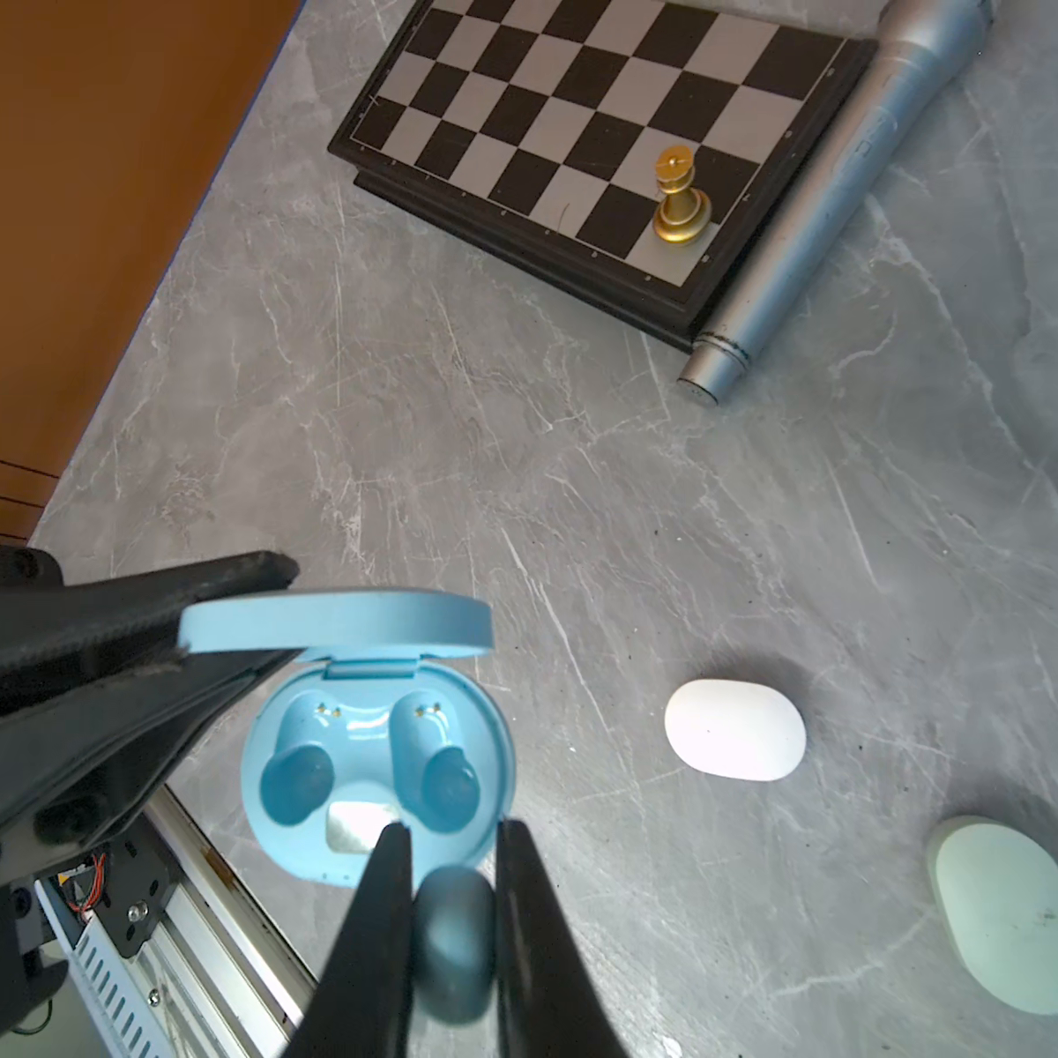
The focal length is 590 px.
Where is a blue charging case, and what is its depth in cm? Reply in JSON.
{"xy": [377, 740], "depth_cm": 12.2}
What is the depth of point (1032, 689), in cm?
25.1
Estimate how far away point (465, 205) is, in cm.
38.9
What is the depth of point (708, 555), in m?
0.316
